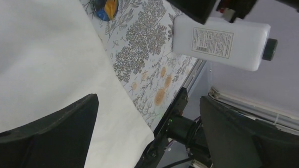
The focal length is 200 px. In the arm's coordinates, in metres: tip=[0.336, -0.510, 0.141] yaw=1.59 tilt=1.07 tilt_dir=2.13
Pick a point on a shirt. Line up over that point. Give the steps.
Shirt: pixel (39, 53)
Going straight down, the gripper lands at: (60, 69)
Error right in the picture: about -0.018 m
Error up in the picture: about 0.021 m
Picture right, in the arm's axes = (cos(yaw), sin(yaw)) = (cos(1.59), sin(1.59)) = (-0.019, 1.000)
Picture up, in the arm's axes = (-sin(yaw), cos(yaw)) = (-1.000, -0.019)
Move = error right * picture right + error up * picture up = -0.018 * (-0.019, 1.000) + 0.021 * (-1.000, -0.019) = (-0.021, -0.018) m
Target = tip + move = (0.336, -0.510) + (-0.021, -0.018) = (0.315, -0.528) m
Length of the move = sqrt((-0.021)^2 + (-0.018)^2) = 0.028 m
Already lined up (within 0.02 m)? 0.028 >= 0.02, so no
